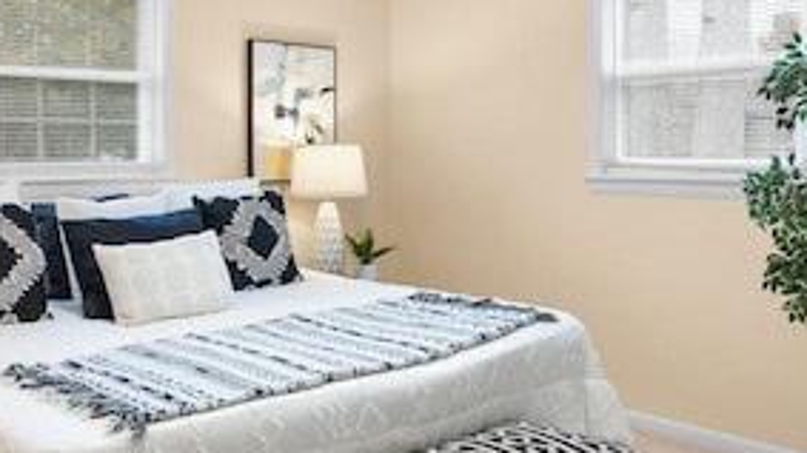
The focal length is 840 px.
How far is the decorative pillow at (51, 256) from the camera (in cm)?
328.9
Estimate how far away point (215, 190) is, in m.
3.874
